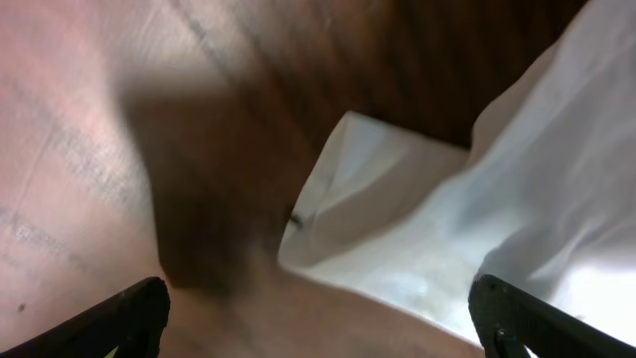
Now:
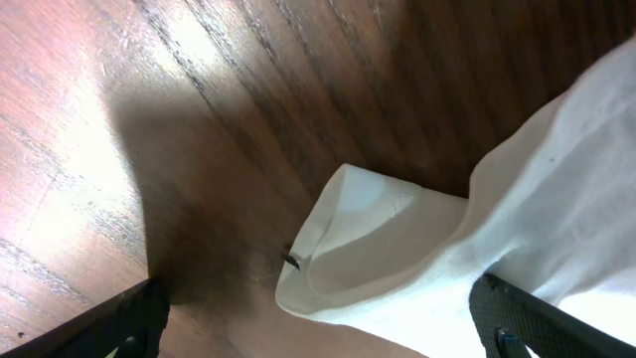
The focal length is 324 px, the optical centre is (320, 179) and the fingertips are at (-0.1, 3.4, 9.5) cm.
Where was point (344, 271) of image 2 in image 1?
[347, 229]
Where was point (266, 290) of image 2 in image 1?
[268, 253]
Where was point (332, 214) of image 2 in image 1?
[335, 167]
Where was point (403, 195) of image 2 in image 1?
[407, 143]
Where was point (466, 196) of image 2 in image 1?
[469, 146]
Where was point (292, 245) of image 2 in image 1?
[295, 205]
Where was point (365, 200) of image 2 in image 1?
[368, 150]
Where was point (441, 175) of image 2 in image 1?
[444, 123]
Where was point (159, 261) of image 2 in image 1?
[160, 224]
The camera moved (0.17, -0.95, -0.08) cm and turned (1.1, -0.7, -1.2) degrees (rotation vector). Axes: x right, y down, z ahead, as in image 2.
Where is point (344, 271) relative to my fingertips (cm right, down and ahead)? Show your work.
In image 1: (347, 229)
Lens distortion: small
Without the rotation = (347, 229) rotated by (-1.1, 0.7, 1.2) degrees = (350, 236)
Parallax in y = 236 - 271 = -35 px
Pixels from centre = 236 - 179 = 57 px
Depth = (focal length × move down - pixels from centre × move ahead) / parallax = (324 × (-0.95) - 57 × (-0.08)) / (-35) = (-307.8 - (-4.56)) / (-35) = -303.24 / (-35) = 8.7 cm
Right of the camera = (x - centre x) × depth / focal length = (344 - 320) × 8.7 / 324 = 0.6 cm
Down from the camera = (y - centre y) × depth / focal length = (271 - 179) × 8.7 / 324 = 2.5 cm
From the fingertips = (right, down, depth) - fingertips = (0.6, 2.5, 8.7) - (-0.1, 3.4, 9.5) = (0.7, -0.9, -0.8) cm
If I closed now, would that point be between the fingertips? maybe
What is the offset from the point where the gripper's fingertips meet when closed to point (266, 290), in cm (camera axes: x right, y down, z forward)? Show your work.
In image 1: (268, 253)
Lens distortion: small
Without the rotation = (268, 253) rotated by (-1.1, 0.7, 1.2) degrees = (270, 258)
Parallax in y = 258 - 290 = -32 px
Pixels from centre = 258 - 179 = 79 px
Depth = (focal length × move down - pixels from centre × move ahead) / parallax = (324 × (-0.95) - 79 × (-0.08)) / (-32) = (-307.8 - (-6.32)) / (-32) = -301.48 / (-32) = 9.4 cm
Right of the camera = (x - centre x) × depth / focal length = (266 - 320) × 9.4 / 324 = -1.6 cm
Down from the camera = (y - centre y) × depth / focal length = (290 - 179) × 9.4 / 324 = 3.2 cm
From the fingertips = (right, down, depth) - fingertips = (-1.6, 3.2, 9.4) - (-0.1, 3.4, 9.5) = (-1.5, -0.2, -0.1) cm
If I closed now, would that point be between the fingertips? yes
